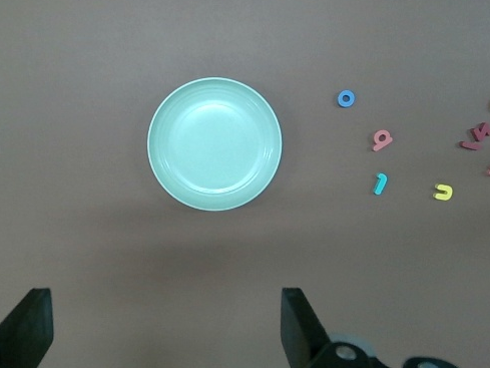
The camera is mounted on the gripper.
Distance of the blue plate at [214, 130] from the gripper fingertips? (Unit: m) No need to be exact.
0.44 meters

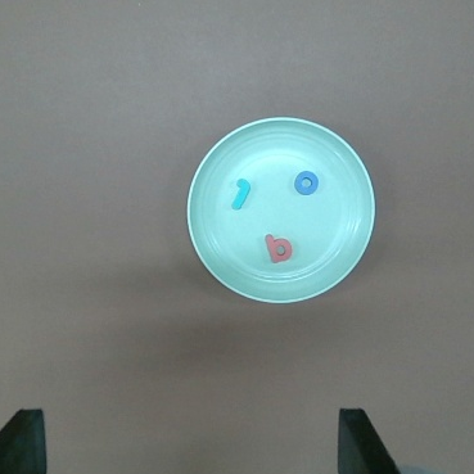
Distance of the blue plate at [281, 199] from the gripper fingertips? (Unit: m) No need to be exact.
0.40 meters

